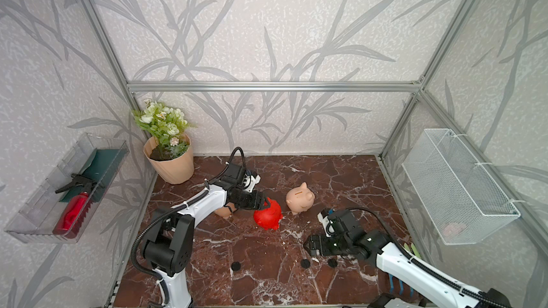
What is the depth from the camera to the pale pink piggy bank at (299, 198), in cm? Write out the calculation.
Actual span ≈ 12.0 cm
Edges: (287, 207), (311, 190)
Span in pixels = √((311 − 287)² + (207 − 190)²) = 29 px
Focal length ≈ 240 px
Depth = focal length × actual span / span in pixels = 240 × 12.0 / 29 = 99.3 cm
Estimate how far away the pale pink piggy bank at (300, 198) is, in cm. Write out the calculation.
Actual span ≈ 10.7 cm
Edges: (292, 188), (307, 209)
Span in pixels = √((307 − 292)² + (209 − 188)²) = 26 px
Depth = focal length × actual span / span in pixels = 240 × 10.7 / 26 = 98.8 cm
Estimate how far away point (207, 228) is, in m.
0.976
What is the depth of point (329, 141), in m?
1.222
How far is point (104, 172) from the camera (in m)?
0.675
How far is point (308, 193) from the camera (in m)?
0.956
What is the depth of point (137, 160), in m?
1.084
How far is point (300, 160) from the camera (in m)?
1.213
